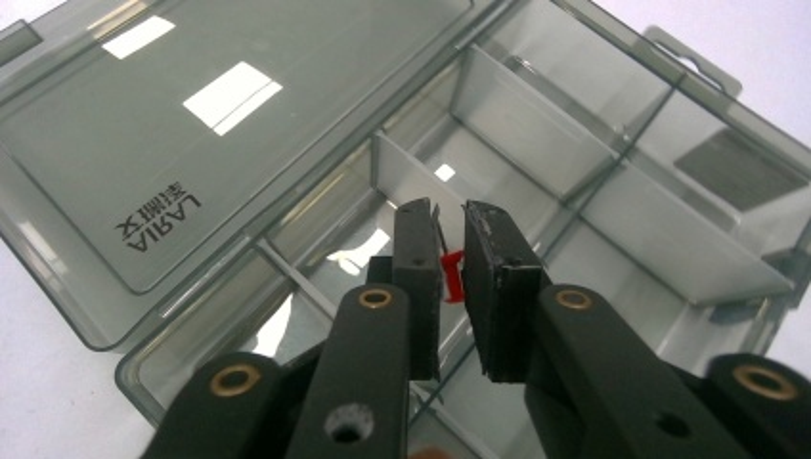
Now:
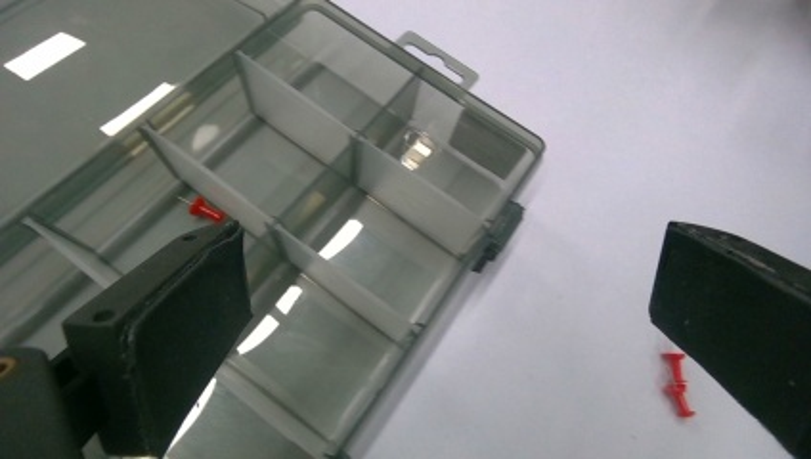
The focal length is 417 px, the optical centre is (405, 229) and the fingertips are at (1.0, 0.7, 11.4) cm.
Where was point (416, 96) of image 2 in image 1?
[660, 109]
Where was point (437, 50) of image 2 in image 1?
[689, 52]
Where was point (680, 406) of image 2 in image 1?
out of view
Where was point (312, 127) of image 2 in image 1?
[533, 133]
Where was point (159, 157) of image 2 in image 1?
[371, 163]
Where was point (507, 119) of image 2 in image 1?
[793, 144]
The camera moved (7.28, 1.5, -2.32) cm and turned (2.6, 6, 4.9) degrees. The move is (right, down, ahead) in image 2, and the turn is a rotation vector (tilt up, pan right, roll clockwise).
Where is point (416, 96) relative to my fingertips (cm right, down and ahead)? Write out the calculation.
In image 1: (660, 109)
Lens distortion: small
Without the rotation = (660, 109) rotated by (-2.6, -6, -4.9) degrees = (591, 117)
Parallax in x = 591 - 416 = 175 px
Pixels from centre = 591 - 405 = 186 px
Depth = (focal length * move right - pixels from centre * move ahead) / parallax = (417 * 7.28 - 186 * (-2.32)) / 175 = (3035.76 - (-431.52)) / 175 = 3467.28 / 175 = 19.8 cm
Right of the camera = (x - centre x) * depth / focal length = (416 - 405) * 19.8 / 417 = 0.5 cm
Down from the camera = (y - centre y) * depth / focal length = (96 - 229) * 19.8 / 417 = -6.3 cm
From the fingertips = (right, down, depth) - fingertips = (0.5, -6.3, 19.8) - (1.0, 0.7, 11.4) = (-0.5, -7.0, 8.4) cm
Would the fingertips close on that exact spot? no
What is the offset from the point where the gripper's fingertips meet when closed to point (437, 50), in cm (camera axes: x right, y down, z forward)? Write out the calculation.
In image 1: (689, 52)
Lens distortion: small
Without the rotation = (689, 52) rotated by (-2.6, -6, -4.9) degrees = (611, 64)
Parallax in x = 611 - 437 = 174 px
Pixels from centre = 611 - 405 = 206 px
Depth = (focal length * move right - pixels from centre * move ahead) / parallax = (417 * 7.28 - 206 * (-2.32)) / 174 = (3035.76 - (-477.92)) / 174 = 3513.68 / 174 = 20.2 cm
Right of the camera = (x - centre x) * depth / focal length = (437 - 405) * 20.2 / 417 = 1.6 cm
Down from the camera = (y - centre y) * depth / focal length = (50 - 229) * 20.2 / 417 = -8.7 cm
From the fingertips = (right, down, depth) - fingertips = (1.6, -8.7, 20.2) - (1.0, 0.7, 11.4) = (0.6, -9.4, 8.8) cm
Would the fingertips close on that exact spot? no
